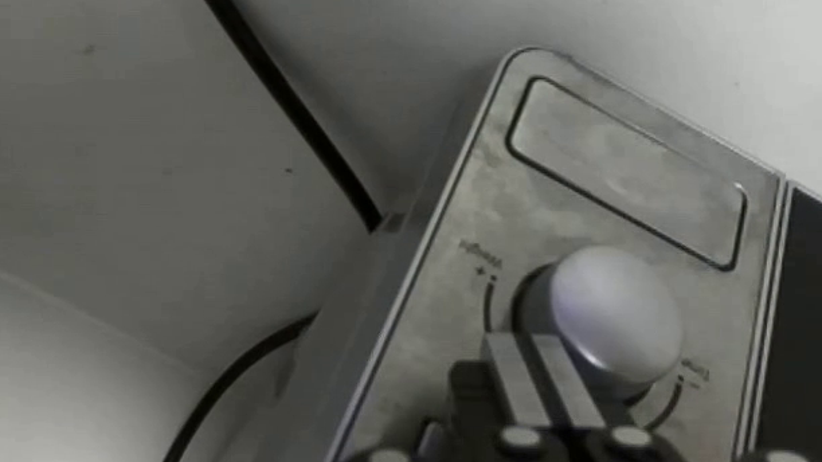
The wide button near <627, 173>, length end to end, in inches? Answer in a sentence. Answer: Physically, the wide button near <627, 173> is about 2.4 inches in length.
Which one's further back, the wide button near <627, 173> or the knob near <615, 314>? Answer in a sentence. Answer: Of the wide button near <627, 173> and the knob near <615, 314>, the more distant from the viewpoint is the wide button.
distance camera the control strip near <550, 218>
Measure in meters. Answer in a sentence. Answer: In camera coordinates, the control strip near <550, 218> has a depth of 0.200 meters.
